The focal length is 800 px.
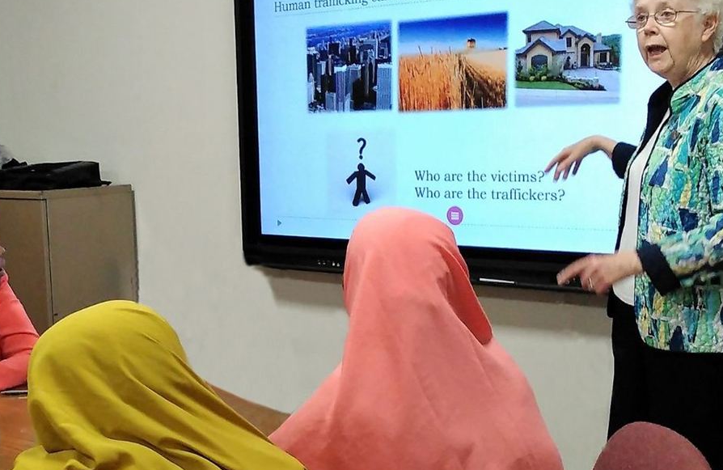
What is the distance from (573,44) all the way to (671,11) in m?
0.57

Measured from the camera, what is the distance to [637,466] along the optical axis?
1160 mm

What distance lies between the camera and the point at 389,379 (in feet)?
3.68

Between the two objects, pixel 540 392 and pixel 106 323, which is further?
pixel 540 392

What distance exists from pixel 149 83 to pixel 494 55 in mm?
1453

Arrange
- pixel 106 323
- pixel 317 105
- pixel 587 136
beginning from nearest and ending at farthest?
pixel 106 323
pixel 587 136
pixel 317 105

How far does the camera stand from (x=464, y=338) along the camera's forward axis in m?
1.16

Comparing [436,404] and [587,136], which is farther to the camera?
[587,136]

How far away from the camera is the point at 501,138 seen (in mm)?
2396

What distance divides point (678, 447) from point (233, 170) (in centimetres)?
214

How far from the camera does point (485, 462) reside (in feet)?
3.64

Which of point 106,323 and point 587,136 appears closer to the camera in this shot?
point 106,323

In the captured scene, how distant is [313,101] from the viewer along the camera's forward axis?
2.75 meters

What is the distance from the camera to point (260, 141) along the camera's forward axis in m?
2.86

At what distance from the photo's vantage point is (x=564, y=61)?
225cm

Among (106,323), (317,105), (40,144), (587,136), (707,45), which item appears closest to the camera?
(106,323)

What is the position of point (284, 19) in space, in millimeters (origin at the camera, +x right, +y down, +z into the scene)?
(-269, -753, 2765)

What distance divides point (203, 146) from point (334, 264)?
74 centimetres

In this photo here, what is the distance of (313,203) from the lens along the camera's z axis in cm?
280

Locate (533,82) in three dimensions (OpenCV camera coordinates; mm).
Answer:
(501, -446, 2321)

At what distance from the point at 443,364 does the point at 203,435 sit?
35 cm

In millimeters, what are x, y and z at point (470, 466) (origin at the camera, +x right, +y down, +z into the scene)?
(151, 320, 1108)

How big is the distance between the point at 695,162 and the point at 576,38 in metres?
0.73
